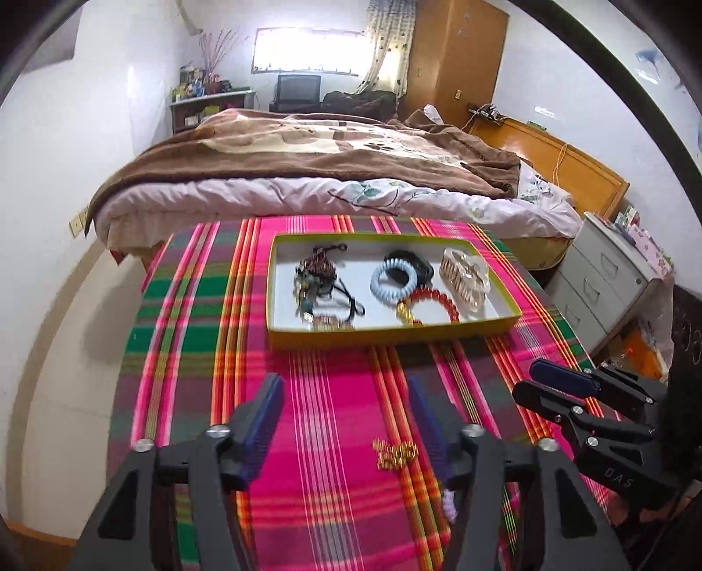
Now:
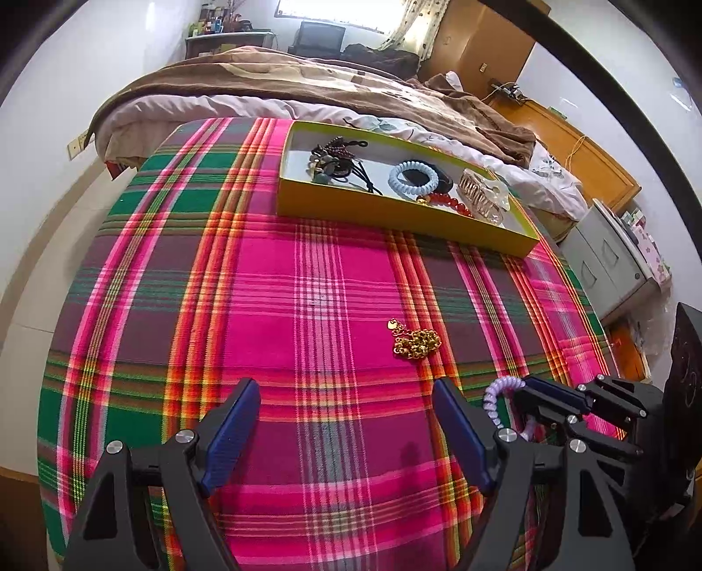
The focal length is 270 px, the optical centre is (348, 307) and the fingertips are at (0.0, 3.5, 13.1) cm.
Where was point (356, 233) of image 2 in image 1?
[342, 359]
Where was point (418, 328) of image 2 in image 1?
[399, 442]
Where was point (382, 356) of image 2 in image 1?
[368, 471]
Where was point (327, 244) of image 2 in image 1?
[318, 376]
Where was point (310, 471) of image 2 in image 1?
[320, 556]
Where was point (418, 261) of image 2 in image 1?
[400, 375]
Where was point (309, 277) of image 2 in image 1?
[305, 413]
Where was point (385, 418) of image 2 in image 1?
[372, 517]
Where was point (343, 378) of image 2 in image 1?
[339, 492]
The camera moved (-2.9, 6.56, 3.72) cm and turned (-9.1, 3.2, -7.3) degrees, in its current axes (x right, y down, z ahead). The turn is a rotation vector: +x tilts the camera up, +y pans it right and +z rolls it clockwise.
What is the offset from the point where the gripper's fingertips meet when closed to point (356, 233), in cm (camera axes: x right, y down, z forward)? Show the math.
Same point in image 1: (342, 359)
Lens distortion: small
Without the rotation = (342, 359) rotated by (9.1, -3.2, 7.3) degrees = (323, 314)
Disparity in y = 314 − 233 = 81 px
Pixels from centre = 314 − 307 = 7 px
Depth = (focal length × move down − pixels from centre × move ahead) / disparity = (270 × 6.56 − 7 × 3.72) / 81 = (1771.2 − 26.04) / 81 = 1745.16 / 81 = 21.5 cm
Right of the camera = (x − centre x) × depth / focal length = (356 − 348) × 21.5 / 270 = 0.6 cm
Down from the camera = (y − centre y) × depth / focal length = (233 − 307) × 21.5 / 270 = -5.9 cm
From the fingertips = (right, down, depth) − fingertips = (0.6, -5.9, 21.5) − (0.0, 3.5, 13.1) = (0.6, -9.4, 8.4) cm
Between the fingers? no
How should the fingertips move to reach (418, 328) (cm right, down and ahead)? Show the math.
Same point in image 1: (399, 442)
Lens distortion: too large to triangulate
Estimated depth ≈ 17.4 cm
Right of the camera = (x − centre x) × depth / focal length = (418 − 348) × 17.4 / 270 = 4.5 cm
Down from the camera = (y − centre y) × depth / focal length = (328 − 307) × 17.4 / 270 = 1.4 cm
From the fingertips = (right, down, depth) − fingertips = (4.5, 1.4, 17.4) − (0.0, 3.5, 13.1) = (4.5, -2.1, 4.3) cm
Between the fingers? no
